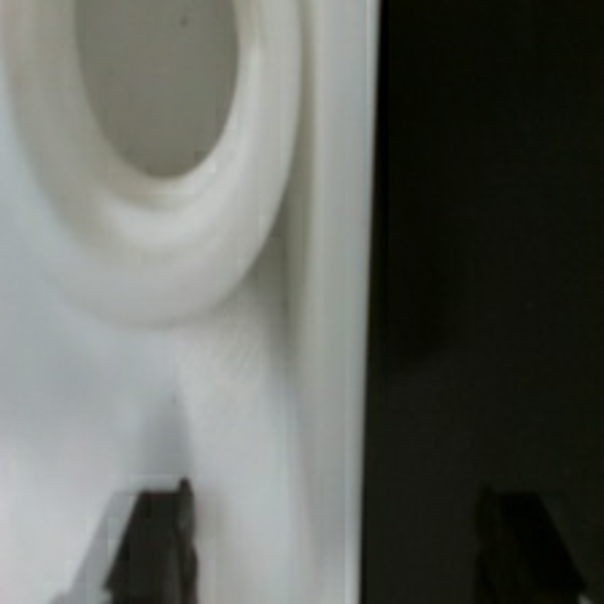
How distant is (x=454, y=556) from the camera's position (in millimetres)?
116

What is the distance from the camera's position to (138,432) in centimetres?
8.2

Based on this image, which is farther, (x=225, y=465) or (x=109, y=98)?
(x=225, y=465)

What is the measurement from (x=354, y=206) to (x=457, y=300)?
1.14 inches

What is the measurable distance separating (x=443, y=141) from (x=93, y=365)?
0.236 ft

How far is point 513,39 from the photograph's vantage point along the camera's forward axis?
8.6 centimetres

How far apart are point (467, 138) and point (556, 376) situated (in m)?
0.048

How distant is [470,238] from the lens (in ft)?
0.309

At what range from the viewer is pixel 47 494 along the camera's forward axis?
81 millimetres

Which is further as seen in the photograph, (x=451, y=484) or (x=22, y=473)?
(x=451, y=484)

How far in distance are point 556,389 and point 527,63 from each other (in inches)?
1.99

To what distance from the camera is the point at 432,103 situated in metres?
0.085

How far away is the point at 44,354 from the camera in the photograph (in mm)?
75

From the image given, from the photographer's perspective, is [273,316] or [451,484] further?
[451,484]

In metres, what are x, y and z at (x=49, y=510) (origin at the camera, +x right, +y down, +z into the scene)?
(-0.049, 0.023, 0.082)

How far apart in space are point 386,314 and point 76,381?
6.2cm

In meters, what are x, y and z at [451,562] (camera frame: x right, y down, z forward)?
(0.039, 0.040, 0.116)

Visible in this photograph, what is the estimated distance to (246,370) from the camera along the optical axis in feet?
0.276

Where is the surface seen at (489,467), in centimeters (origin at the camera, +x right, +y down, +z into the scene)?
(4.8, 2.5, 11.1)

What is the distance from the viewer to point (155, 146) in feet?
0.230

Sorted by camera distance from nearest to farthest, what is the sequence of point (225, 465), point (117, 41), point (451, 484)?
point (117, 41) → point (225, 465) → point (451, 484)

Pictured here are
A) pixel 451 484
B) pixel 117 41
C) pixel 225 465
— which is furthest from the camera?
pixel 451 484
